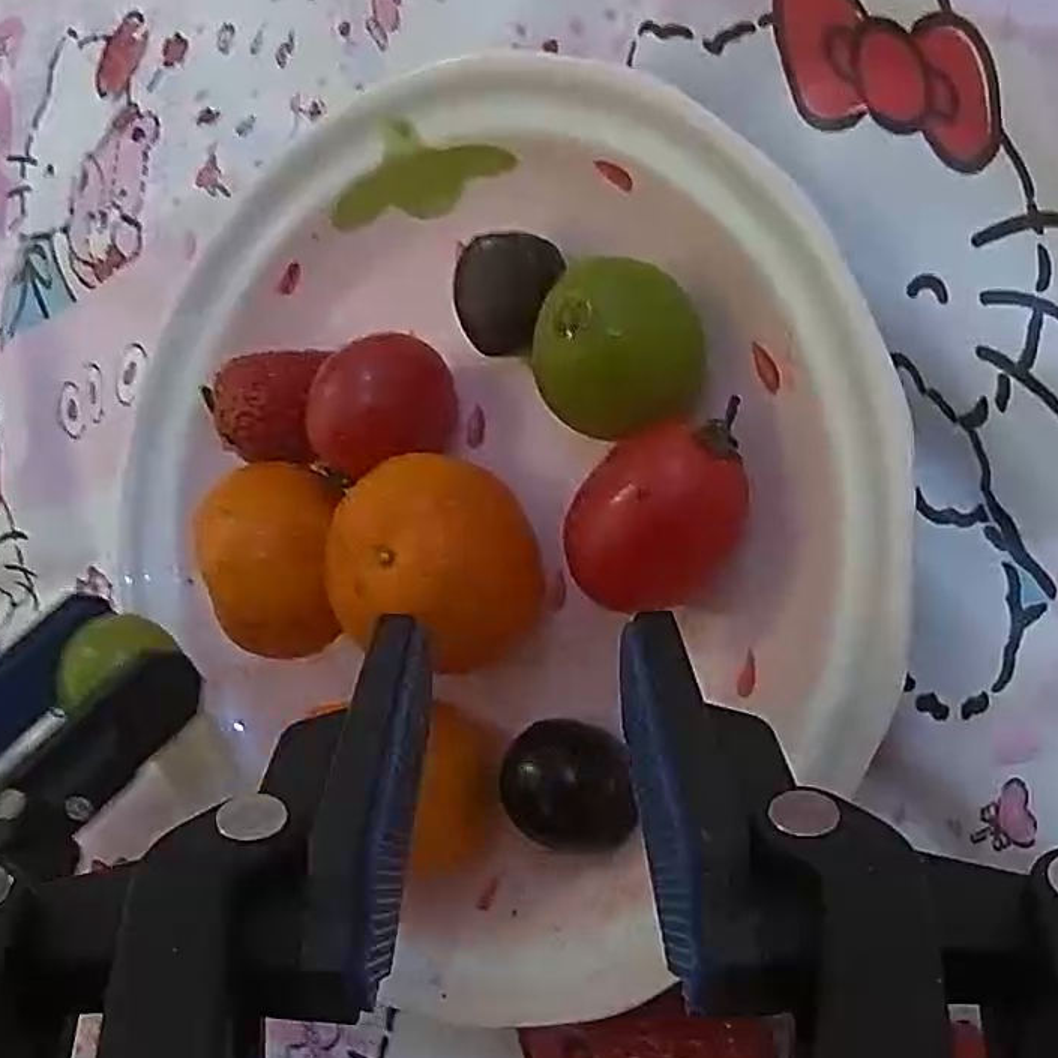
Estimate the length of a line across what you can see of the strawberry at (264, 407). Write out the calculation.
Actual size ≈ 2.5 cm
Opposite edges: (263, 460), (267, 352)
Size in pixels = √((267 - 263)² + (460 - 352)²) = 108 px
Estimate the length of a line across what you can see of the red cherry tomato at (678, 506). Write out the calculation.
Actual size ≈ 3.2 cm
Opposite edges: (565, 522), (749, 497)
Size in pixels = √((749 - 565)² + (522 - 497)²) = 186 px
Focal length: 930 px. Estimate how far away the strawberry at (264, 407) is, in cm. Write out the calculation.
Distance = focal length × actual size / size in pixels = 930 × 2.5 / 108 = 21.5 cm
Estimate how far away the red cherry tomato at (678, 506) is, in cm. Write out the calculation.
Distance = focal length × actual size / size in pixels = 930 × 3.2 / 186 = 16.0 cm
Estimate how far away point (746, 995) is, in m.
0.066
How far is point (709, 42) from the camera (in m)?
0.161
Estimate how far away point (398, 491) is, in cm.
17.0
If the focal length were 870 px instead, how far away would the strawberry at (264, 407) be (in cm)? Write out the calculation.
Distance = focal length × actual size / size in pixels = 870 × 2.5 / 108 = 20.1 cm
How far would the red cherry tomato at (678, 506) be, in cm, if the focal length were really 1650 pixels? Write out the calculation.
Distance = focal length × actual size / size in pixels = 1650 × 3.2 / 186 = 28.4 cm
